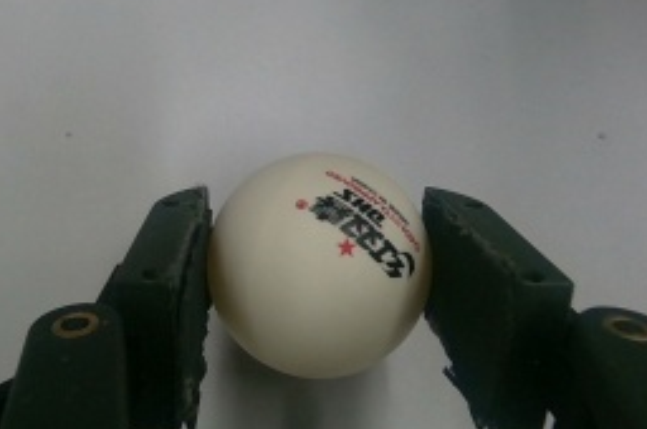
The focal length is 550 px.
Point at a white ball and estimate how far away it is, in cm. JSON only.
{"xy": [317, 243], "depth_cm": 7.1}
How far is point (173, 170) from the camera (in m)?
0.140
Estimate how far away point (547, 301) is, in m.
0.067
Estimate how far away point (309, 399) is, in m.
0.123
